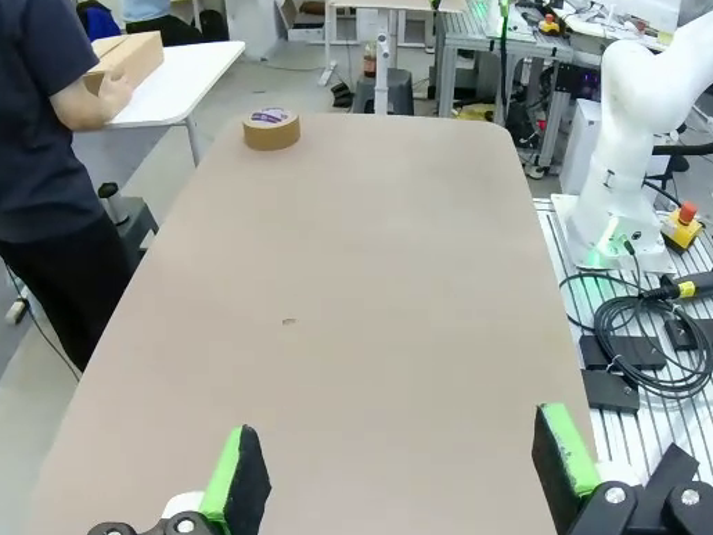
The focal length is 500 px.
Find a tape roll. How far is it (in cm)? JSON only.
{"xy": [273, 126], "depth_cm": 88.4}
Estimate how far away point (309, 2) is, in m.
4.064
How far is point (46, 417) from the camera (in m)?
1.454
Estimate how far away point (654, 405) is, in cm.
67.4
